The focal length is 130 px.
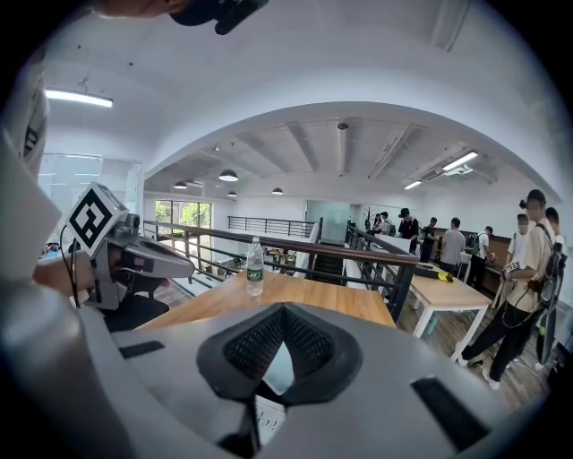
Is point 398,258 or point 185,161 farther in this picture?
point 185,161

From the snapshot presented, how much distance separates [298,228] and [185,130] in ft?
17.899

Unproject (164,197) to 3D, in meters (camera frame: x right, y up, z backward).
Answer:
(-4.892, 1.434, -4.215)

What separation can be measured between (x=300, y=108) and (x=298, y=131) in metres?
2.970

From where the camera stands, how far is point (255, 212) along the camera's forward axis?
679.1 cm

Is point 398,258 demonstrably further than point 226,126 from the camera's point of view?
No

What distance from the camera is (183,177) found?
15.157 ft

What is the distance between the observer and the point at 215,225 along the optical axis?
6.165 metres

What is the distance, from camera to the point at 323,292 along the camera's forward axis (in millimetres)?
772

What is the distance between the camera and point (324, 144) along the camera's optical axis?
12.340 feet

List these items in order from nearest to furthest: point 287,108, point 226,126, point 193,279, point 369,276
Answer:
point 287,108, point 226,126, point 193,279, point 369,276

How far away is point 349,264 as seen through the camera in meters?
3.501

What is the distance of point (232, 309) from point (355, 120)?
3855 millimetres

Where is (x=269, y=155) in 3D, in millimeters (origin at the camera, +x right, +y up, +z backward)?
(-603, 2836, -4490)

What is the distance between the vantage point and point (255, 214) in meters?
6.797

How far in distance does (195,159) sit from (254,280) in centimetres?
588.4

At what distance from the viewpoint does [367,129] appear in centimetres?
261.3

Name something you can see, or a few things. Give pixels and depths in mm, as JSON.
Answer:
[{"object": "bottle", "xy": [255, 268], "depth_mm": 670}]
